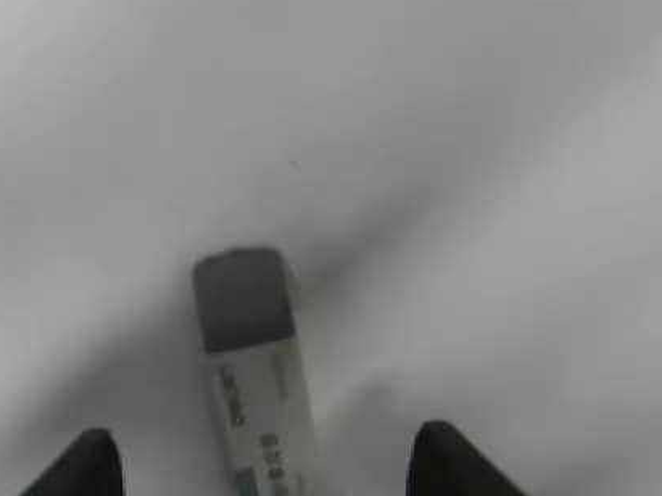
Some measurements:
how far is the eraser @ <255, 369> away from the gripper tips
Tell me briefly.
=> Right now, the eraser @ <255, 369> is 0.020m from the gripper tips.
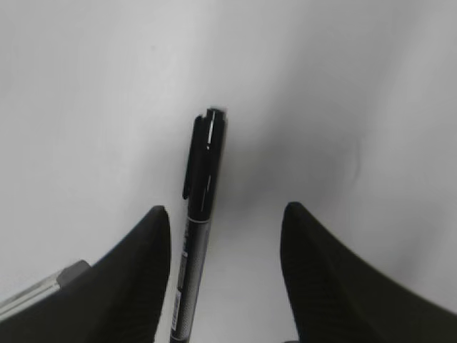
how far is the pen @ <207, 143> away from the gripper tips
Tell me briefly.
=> Right now, the pen @ <207, 143> is 0.042m from the gripper tips.
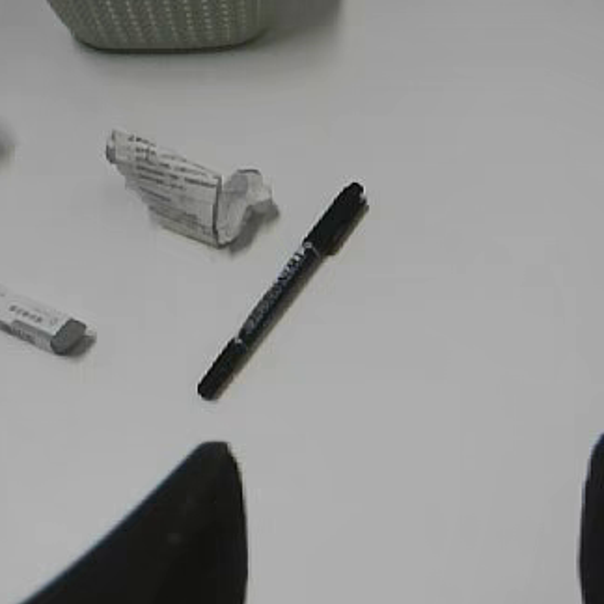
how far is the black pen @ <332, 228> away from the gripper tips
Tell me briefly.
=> Right now, the black pen @ <332, 228> is 0.330m from the gripper tips.
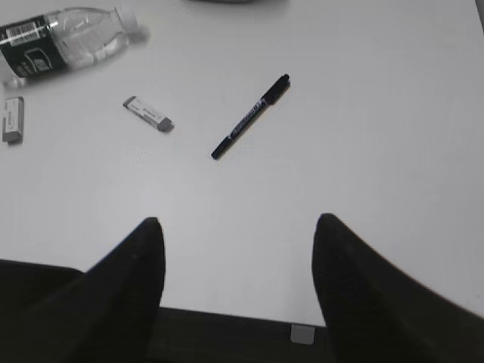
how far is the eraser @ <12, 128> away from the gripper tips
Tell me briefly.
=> Right now, the eraser @ <12, 128> is 0.371m from the gripper tips.
